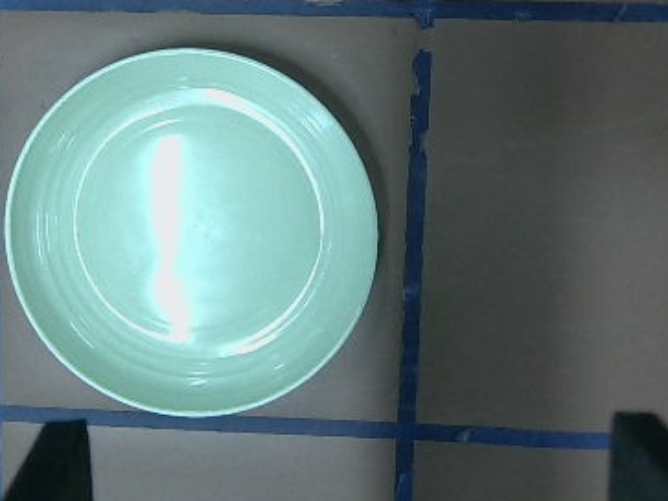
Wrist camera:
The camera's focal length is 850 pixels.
Q1. How far are the fingers' ends from the green plate at (190, 231)? (Unit: cm)
A1. 33 centimetres

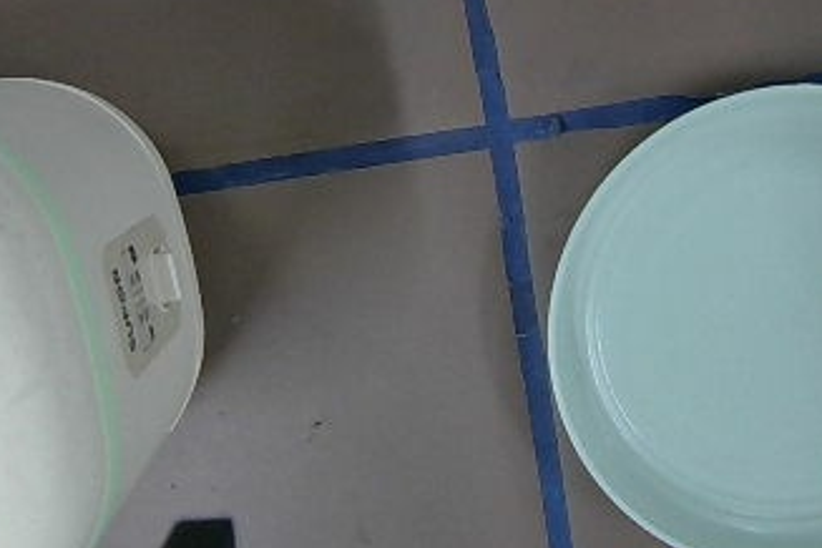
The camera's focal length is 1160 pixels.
Q2. How far are the fingers' ends from the small latch-like button at (167, 275)? (Unit: cm)
A2. 28 centimetres

